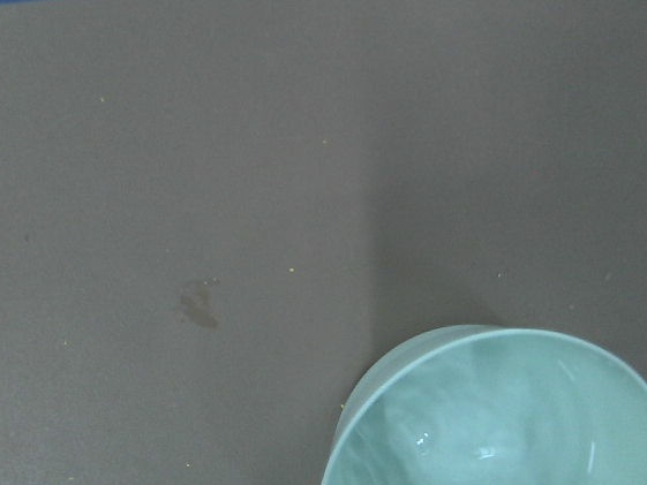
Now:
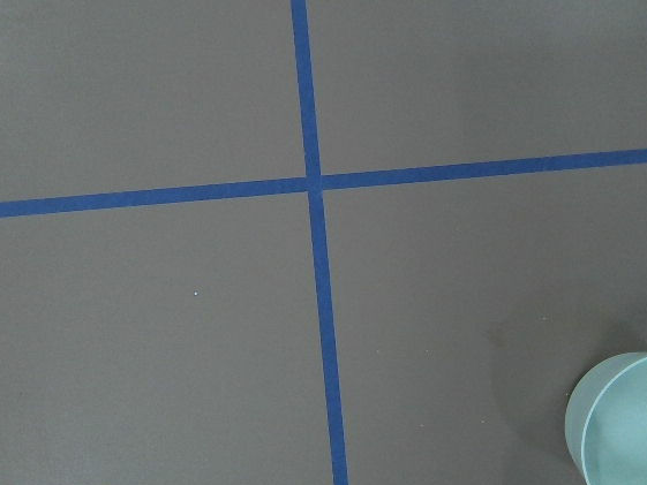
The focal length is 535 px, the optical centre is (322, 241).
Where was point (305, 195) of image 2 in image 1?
out of view
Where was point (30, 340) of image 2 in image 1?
out of view
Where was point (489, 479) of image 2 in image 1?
out of view
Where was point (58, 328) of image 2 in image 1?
out of view
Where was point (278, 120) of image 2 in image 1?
out of view
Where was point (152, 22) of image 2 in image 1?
out of view
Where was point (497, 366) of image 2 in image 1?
[214, 384]
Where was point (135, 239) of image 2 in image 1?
out of view
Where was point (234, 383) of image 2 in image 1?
out of view
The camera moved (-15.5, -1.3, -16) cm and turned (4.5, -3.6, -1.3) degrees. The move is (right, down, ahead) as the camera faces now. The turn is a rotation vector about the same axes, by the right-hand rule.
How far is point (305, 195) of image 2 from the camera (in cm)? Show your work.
Match in image 1: out of view, so can't triangulate
Depth ~ 36.6 cm
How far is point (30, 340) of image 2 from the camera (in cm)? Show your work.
Match in image 1: out of view, so can't triangulate
Depth ~ 36.1 cm
